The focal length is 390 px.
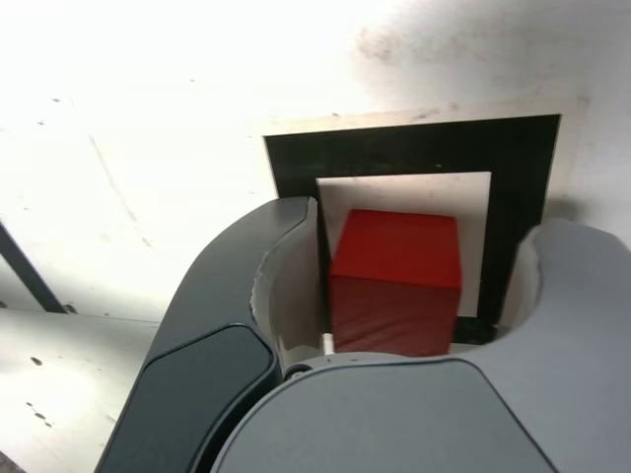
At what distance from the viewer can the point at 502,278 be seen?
0.154 meters

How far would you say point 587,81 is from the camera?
0.357 ft

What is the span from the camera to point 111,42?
136 millimetres

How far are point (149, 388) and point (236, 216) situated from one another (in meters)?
0.110

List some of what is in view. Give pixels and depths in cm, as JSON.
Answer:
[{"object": "cube", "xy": [396, 281], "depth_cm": 11.8}]

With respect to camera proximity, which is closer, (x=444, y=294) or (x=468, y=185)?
(x=444, y=294)

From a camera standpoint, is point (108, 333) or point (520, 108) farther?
point (108, 333)

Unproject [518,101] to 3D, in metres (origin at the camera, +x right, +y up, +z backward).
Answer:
(0.063, 0.041, -0.116)

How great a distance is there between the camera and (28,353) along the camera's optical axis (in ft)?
0.998

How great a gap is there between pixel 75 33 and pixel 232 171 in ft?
0.241

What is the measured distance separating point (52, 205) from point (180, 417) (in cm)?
18.1

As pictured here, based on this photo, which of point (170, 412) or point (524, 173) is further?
point (524, 173)

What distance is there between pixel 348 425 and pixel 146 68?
13.9 cm

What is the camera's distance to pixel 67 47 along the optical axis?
0.142m

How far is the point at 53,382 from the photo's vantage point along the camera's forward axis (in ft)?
1.068

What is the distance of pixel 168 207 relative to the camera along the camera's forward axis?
0.578 ft

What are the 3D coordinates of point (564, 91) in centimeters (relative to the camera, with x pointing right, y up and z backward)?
(7.4, 4.3, -11.1)

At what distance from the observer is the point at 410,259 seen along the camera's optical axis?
12.5cm
